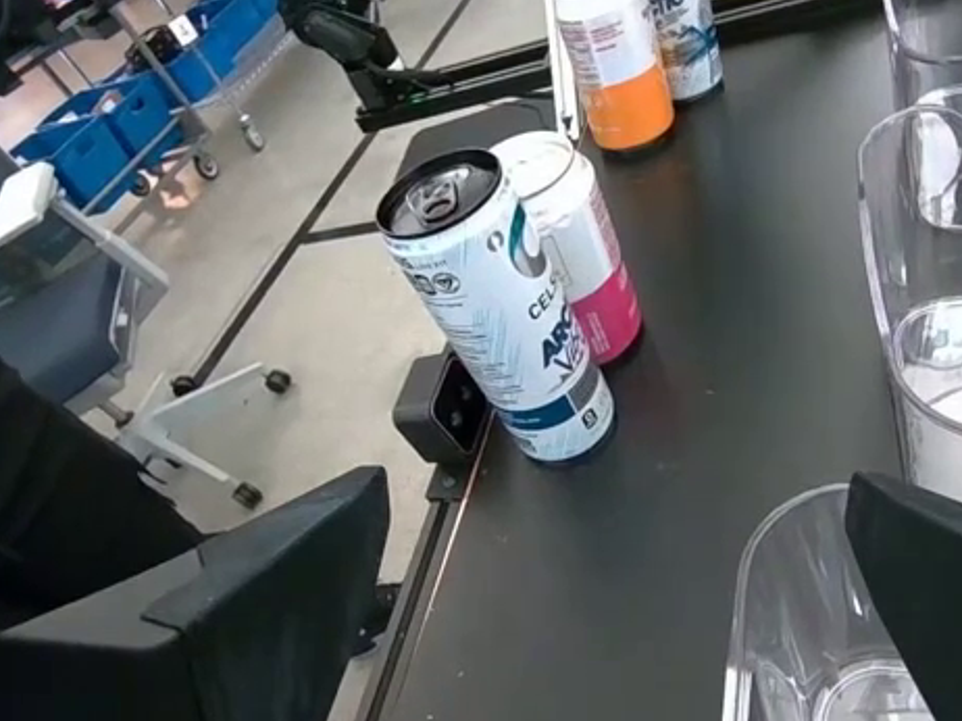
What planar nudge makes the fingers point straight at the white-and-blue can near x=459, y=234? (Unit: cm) 4.7 cm to the left; 1.5 cm up
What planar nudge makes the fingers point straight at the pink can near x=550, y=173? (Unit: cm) 1.4 cm to the left; 3.2 cm up
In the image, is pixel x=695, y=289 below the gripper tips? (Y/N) N
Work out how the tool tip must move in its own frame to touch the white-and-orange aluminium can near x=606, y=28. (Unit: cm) 2.3 cm to the right; 11.4 cm up; 41.7 cm forward
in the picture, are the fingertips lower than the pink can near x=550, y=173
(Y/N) Y
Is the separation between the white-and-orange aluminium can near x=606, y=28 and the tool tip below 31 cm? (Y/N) N
